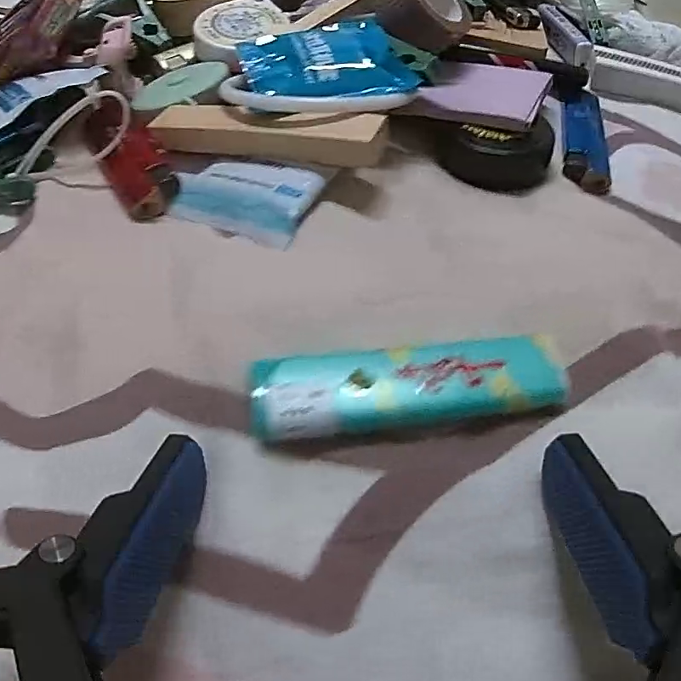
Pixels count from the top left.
- how far away is the teal lighter seen at 407,389 from the camera in this shot
In centimetres, please.
- 12.2 cm
- For a two-finger grasp, how wide is the teal lighter seen at 407,389 (centimetres)?
- 2.0 cm
